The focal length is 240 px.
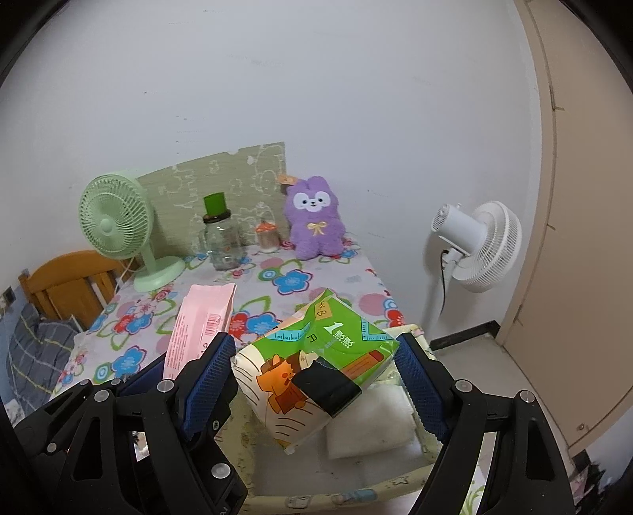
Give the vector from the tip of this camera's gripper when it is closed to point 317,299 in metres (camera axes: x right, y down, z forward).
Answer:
(0.001, -0.021, 0.004)

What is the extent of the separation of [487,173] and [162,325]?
106.3 cm

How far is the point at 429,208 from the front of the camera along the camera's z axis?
0.716m

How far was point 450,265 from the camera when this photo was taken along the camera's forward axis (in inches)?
25.36

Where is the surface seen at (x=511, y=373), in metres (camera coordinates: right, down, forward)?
(1.021, 0.529, 0.873)

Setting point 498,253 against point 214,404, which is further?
point 498,253

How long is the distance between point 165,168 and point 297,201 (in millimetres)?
402

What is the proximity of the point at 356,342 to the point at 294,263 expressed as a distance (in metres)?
0.476

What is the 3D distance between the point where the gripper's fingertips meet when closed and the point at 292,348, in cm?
2.0

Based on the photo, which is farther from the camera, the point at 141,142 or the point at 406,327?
the point at 141,142

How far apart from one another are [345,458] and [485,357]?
123.6 centimetres

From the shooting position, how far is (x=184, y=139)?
52.7 cm

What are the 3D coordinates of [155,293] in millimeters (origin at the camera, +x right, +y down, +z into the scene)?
(-399, 55, 516)

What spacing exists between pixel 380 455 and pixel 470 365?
1.132 metres

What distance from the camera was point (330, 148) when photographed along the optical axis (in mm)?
600

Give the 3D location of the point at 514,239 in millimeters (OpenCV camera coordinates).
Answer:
(518, -83, 471)

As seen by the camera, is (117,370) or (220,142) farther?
(220,142)

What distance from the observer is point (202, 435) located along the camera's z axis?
6.6 cm

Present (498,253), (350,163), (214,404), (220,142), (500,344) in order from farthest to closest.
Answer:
1. (500,344)
2. (350,163)
3. (220,142)
4. (498,253)
5. (214,404)

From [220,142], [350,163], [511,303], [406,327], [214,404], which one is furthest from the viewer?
[511,303]

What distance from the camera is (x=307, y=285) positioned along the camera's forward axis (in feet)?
1.602

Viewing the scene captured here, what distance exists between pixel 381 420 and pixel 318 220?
45.5 centimetres

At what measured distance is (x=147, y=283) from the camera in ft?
1.745

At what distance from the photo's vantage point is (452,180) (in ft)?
2.203

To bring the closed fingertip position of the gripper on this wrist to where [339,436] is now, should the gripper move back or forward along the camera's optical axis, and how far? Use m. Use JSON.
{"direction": "forward", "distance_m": 0.069}

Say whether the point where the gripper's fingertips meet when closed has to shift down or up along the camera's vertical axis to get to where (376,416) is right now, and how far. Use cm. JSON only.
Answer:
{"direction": "down", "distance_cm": 10.7}

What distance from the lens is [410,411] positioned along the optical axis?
8.13 inches
